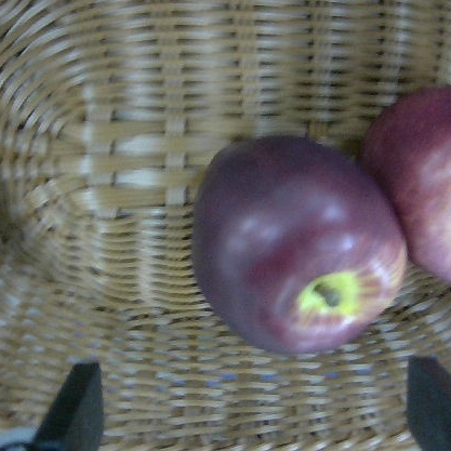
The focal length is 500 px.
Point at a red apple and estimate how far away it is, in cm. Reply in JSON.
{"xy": [300, 250], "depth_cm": 16.0}
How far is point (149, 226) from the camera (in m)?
0.237
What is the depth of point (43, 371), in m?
0.221
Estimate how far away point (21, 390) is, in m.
0.211
